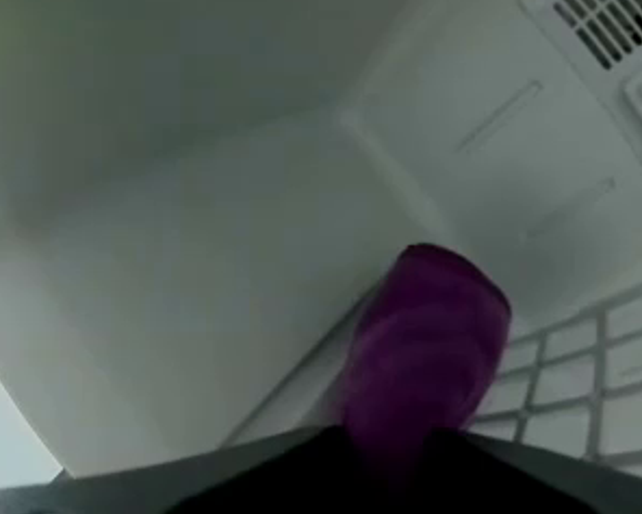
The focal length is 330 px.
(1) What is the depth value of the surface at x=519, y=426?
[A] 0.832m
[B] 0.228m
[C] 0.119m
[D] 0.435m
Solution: C
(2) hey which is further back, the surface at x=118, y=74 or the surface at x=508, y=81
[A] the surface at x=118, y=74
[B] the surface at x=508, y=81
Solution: B
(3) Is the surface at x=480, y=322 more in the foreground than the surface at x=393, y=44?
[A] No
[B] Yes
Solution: B
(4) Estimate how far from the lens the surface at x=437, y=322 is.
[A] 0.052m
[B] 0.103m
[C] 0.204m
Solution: B
